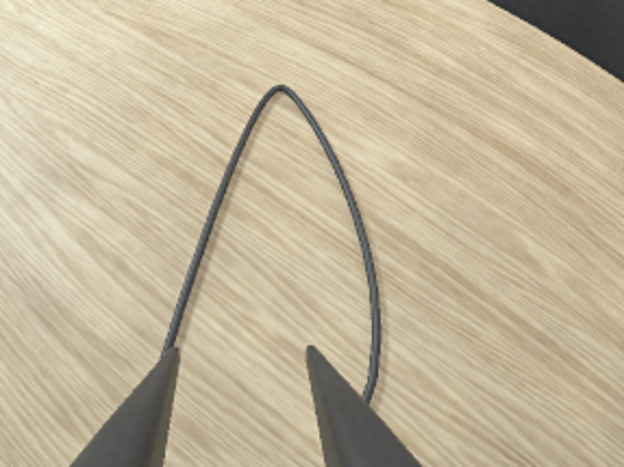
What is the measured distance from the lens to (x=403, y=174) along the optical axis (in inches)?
12.71

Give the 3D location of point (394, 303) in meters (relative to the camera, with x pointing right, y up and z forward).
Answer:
(0.046, -0.038, 0.275)

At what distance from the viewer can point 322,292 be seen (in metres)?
0.274

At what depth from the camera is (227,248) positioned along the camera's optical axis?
28.2 cm

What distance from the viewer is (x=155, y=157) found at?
31.2cm

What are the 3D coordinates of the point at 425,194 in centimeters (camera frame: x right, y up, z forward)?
(7.2, 2.5, 31.6)

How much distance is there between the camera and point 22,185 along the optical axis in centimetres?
29.2

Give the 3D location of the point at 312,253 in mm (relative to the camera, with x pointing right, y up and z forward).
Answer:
(0, -11, 286)

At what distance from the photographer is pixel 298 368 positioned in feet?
0.822

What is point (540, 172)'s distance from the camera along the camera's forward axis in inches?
13.33

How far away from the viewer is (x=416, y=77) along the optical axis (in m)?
0.376

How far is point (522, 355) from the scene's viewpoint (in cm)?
26.6
